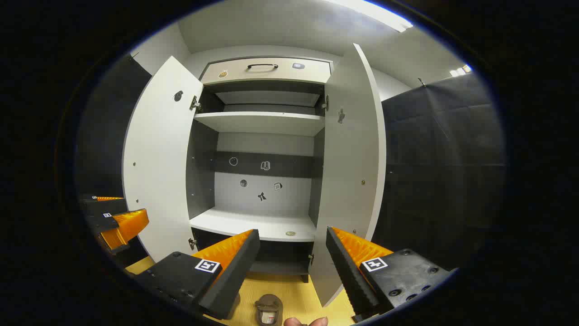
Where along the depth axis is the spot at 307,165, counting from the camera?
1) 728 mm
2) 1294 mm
1

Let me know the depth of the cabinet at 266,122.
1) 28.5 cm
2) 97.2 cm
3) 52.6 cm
3

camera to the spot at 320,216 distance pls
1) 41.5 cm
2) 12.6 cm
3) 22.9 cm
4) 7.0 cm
1

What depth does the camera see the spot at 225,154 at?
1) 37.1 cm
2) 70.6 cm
2

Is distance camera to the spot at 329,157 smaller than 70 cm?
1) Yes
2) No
1

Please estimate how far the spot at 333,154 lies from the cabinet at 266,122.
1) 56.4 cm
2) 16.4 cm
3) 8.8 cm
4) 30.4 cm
4

